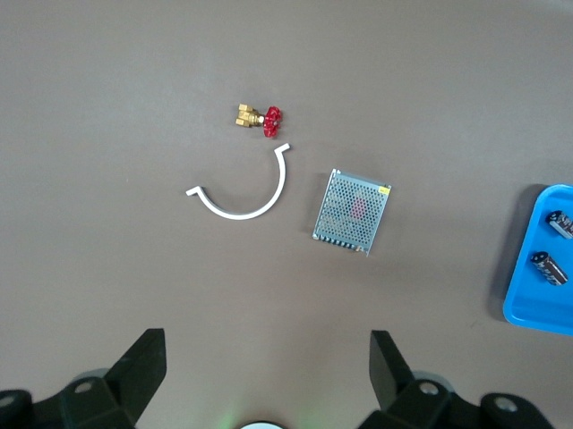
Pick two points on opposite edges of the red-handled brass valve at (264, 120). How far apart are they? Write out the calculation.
Actual span ≈ 7.2 cm
Endpoints: (238, 115), (279, 123)
Span in pixels = √((279 − 238)² + (123 − 115)²) = 42 px
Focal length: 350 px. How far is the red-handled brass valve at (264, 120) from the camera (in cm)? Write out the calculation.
Depth = focal length × actual span / span in pixels = 350 × 7.2 / 42 = 60.0 cm
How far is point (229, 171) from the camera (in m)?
0.623
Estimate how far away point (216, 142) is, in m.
0.615
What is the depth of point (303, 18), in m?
0.577
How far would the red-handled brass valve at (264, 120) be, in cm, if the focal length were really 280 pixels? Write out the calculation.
Depth = focal length × actual span / span in pixels = 280 × 7.2 / 42 = 48.0 cm
